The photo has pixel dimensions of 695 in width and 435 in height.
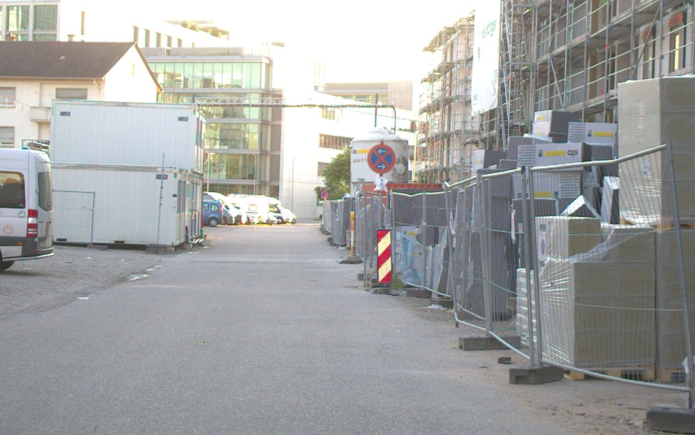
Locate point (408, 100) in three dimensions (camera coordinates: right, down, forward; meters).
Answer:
(2.86, -5.46, 74.58)

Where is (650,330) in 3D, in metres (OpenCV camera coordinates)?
(2.86, 1.06, 14.93)

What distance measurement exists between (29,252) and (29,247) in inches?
4.7

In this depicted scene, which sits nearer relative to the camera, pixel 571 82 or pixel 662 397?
pixel 662 397

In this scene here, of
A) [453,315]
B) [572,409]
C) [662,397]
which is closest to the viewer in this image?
[572,409]

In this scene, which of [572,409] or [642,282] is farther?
[642,282]

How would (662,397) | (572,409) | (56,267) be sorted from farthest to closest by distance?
(56,267) > (662,397) > (572,409)

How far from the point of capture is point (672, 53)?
4197 cm

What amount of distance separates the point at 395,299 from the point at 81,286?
20.1ft

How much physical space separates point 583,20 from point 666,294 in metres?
34.9

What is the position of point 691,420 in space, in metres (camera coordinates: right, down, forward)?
(2.45, 1.44, 11.31)

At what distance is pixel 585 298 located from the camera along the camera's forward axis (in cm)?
1477

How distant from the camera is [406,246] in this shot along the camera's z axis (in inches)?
1351

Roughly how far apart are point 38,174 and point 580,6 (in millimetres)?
27300

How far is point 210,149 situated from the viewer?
66.3m

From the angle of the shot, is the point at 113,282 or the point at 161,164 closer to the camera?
the point at 113,282

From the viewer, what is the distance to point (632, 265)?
14870mm

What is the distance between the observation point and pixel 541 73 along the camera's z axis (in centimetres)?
6114

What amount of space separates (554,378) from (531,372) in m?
0.22

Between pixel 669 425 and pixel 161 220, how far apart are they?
46.0 metres

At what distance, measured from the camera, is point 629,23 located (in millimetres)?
42817

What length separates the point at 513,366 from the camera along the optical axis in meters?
16.1

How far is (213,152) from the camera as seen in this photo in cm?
6856
